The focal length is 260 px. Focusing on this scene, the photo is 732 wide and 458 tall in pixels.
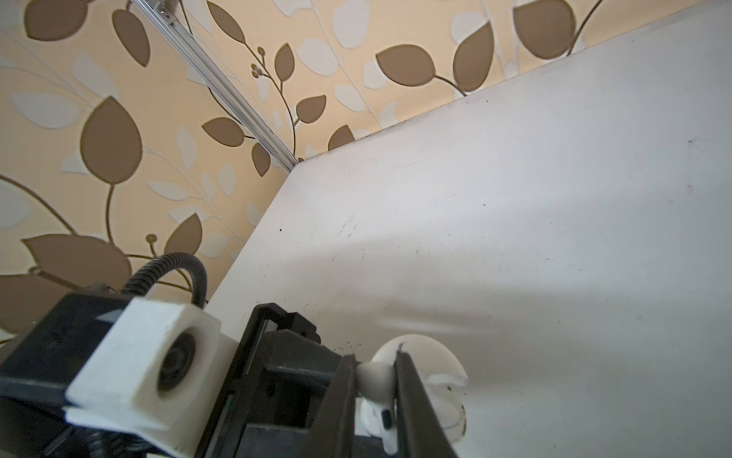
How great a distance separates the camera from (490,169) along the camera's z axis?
32.9 centimetres

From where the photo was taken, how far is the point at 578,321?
0.625 feet

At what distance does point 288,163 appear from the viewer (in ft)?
2.50

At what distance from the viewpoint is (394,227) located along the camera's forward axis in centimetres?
35.7

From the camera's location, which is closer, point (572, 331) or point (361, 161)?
point (572, 331)

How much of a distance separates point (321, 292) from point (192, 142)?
0.48 meters

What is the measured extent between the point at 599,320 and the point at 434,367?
0.491 feet

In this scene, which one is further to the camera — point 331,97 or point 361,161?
point 331,97

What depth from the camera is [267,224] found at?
586 millimetres

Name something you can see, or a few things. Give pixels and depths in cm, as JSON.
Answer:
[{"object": "white earbud", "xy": [376, 379], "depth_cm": 8.4}]

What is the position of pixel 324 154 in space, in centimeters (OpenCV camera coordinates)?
(-13.1, -16.5, 66.7)

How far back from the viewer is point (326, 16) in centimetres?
46.7

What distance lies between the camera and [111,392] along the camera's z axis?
7.3cm

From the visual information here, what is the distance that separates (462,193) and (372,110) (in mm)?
344

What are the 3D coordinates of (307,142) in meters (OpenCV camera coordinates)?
(-0.187, -0.206, 0.707)

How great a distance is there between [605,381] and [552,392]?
1.25 inches

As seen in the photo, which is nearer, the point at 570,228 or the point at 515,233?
the point at 570,228

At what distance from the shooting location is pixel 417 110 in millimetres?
548
